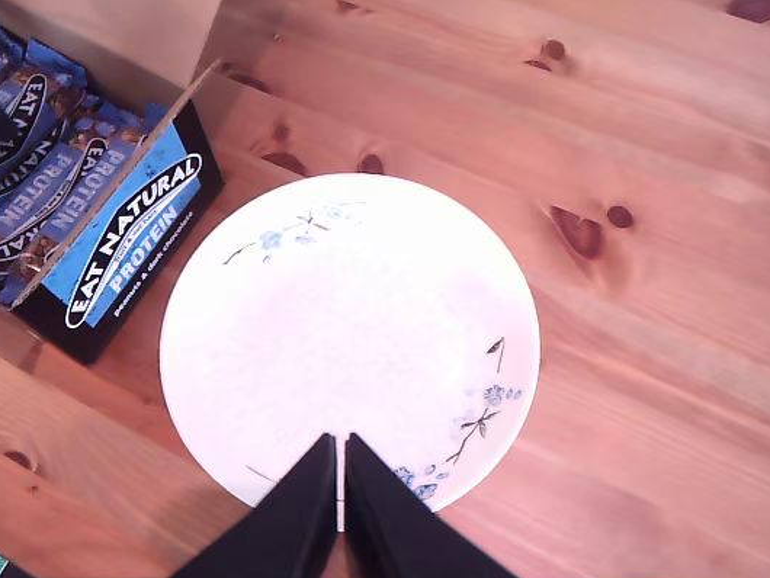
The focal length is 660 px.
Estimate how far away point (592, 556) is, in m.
0.321
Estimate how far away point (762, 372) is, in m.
0.348
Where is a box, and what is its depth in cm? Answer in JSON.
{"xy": [131, 233], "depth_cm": 34.7}
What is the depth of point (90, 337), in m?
0.363
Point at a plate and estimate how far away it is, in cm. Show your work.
Location: (349, 327)
Endpoints: (160, 336), (541, 345)
Size in pixels = √((541 - 160)² + (345 - 336)²) = 381 px
True size ≈ 19.4 cm
Depth = focal length · true size / size in pixels = 660 · 19.4 / 381 = 33.6 cm
